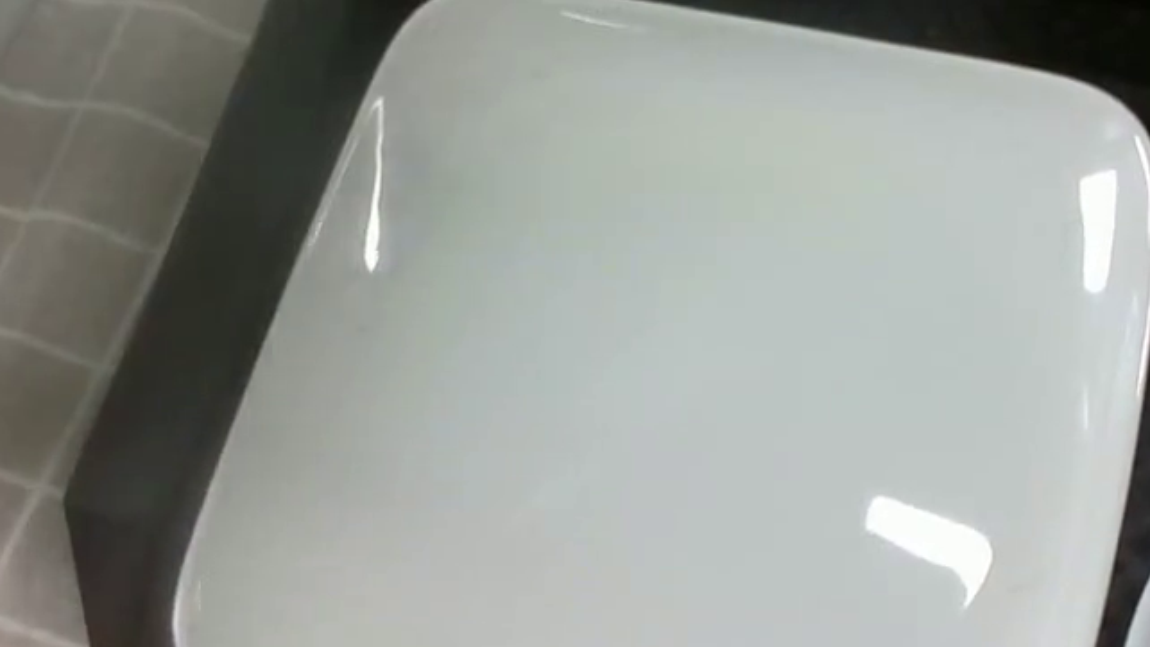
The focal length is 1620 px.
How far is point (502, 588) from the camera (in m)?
0.44
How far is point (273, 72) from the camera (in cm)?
49.1
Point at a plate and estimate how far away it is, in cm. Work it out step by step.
Pixel: (643, 577)
Edges: (262, 349), (1116, 530)
Apparent size = sqrt((1116 - 262)^2 + (530 - 349)^2) = 873 px
True size ≈ 24.2 cm
Depth = focal length * true size / apparent size = 1620 * 24.2 / 873 = 44.9 cm
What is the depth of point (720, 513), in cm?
44.3
